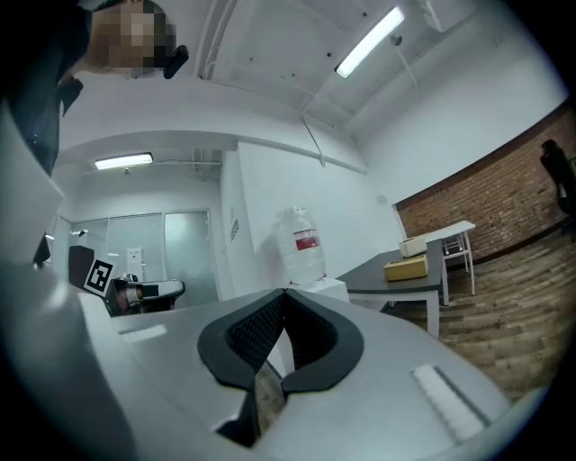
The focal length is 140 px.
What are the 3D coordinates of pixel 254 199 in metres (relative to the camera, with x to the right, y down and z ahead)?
(-0.248, -0.192, 0.939)

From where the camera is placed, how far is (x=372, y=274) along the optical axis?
2.740ft

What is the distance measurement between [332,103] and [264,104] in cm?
112.8

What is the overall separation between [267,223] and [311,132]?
1482mm

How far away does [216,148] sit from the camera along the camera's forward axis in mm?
1065

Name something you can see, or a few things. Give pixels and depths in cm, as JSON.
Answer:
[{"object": "table", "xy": [386, 281], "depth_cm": 61.3}, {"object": "tan box", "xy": [406, 267], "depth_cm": 52.8}, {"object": "cream box", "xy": [415, 245], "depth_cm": 79.9}]

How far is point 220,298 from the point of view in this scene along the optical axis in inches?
82.53

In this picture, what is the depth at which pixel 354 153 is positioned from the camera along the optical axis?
82.79 inches

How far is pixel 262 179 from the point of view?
1.032 m

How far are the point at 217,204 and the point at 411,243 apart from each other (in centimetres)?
307.6

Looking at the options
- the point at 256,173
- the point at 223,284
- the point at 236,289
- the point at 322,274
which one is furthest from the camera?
the point at 223,284

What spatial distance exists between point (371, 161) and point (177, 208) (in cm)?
380.5

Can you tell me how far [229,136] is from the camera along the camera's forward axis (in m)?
0.987

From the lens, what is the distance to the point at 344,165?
5.874ft

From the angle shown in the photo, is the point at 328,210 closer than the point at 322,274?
No

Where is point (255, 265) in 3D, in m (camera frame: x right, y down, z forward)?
(-0.218, 0.248, 0.838)

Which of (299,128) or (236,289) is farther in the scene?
(236,289)

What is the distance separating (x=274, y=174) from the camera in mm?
1115
